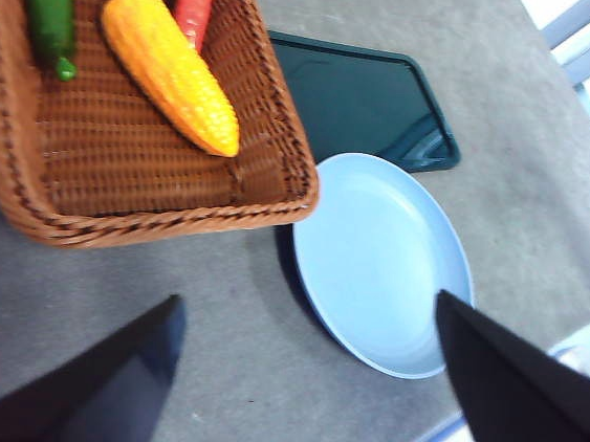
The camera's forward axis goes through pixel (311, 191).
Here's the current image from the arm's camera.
<question>Find the displacement vector from the gripper fingertips to the corn, in mm, with components along the camera axes, x right, y down, z forward.</question>
<answer>(-98, -112, 204)</answer>
